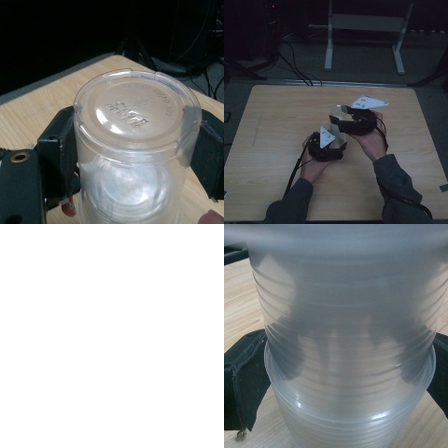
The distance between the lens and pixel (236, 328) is 0.23 m.
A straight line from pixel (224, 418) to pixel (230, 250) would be 2.15 m long.
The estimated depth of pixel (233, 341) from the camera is 0.22 m.
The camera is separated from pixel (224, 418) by 0.07 m.
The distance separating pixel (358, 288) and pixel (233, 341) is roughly 0.20 m.
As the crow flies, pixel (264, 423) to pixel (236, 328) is 0.13 m.
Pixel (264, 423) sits 0.15 m from the camera.
